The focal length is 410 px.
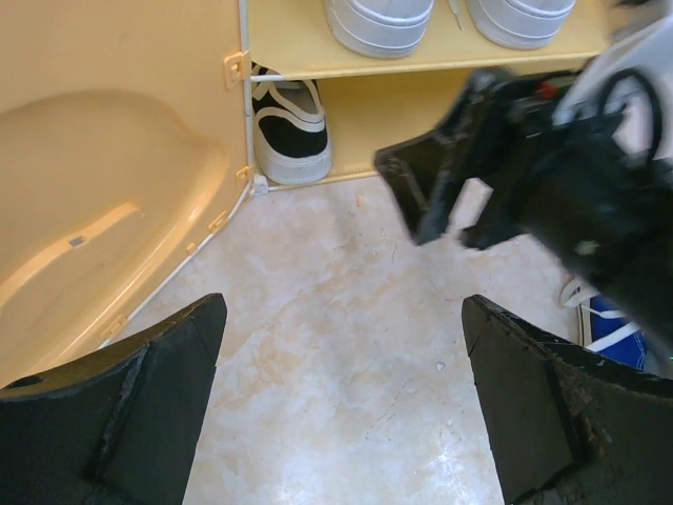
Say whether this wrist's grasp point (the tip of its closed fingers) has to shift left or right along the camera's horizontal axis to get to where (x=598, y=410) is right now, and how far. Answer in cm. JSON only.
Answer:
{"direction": "right", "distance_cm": 4.3}

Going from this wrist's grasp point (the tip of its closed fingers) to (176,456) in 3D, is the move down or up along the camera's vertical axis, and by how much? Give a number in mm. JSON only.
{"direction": "down", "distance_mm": 35}

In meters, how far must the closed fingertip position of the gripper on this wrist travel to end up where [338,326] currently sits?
0.25

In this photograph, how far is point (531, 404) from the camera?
0.09 meters

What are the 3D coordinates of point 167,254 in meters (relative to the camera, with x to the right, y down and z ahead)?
(-0.150, 0.001, 0.351)

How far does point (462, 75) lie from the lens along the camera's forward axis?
53.4cm

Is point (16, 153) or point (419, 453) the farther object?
point (419, 453)

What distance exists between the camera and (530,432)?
9.5 centimetres

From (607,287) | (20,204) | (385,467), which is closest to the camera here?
(607,287)

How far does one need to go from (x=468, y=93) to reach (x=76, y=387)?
0.17 m

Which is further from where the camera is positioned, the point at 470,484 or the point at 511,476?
the point at 470,484

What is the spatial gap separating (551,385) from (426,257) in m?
0.35

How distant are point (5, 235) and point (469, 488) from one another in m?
0.39

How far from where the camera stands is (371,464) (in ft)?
1.16

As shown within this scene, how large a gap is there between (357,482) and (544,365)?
31.1 centimetres

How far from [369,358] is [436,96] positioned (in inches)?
13.21

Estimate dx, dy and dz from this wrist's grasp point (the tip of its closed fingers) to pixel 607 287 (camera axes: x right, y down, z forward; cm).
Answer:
(11.2, -0.4, 2.5)

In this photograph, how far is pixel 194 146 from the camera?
28.7 cm

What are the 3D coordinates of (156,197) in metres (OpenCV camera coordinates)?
(-0.135, -0.041, 0.297)

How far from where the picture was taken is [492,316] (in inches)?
4.71

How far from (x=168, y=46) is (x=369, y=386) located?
30.5 cm

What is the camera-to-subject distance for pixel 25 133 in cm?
17.6

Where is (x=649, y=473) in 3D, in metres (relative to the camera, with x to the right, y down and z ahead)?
(0.046, 0.033, 0.061)

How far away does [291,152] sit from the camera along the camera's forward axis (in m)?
0.39

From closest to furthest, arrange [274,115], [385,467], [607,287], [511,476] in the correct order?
[511,476] → [607,287] → [385,467] → [274,115]

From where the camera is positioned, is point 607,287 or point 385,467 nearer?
point 607,287

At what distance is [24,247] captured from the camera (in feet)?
0.72
